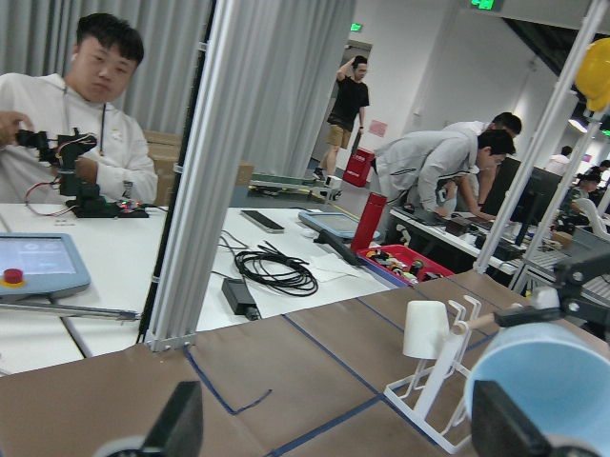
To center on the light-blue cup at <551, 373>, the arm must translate right.
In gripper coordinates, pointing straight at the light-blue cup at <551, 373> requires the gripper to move down.
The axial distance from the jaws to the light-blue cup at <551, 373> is 0.174 m.
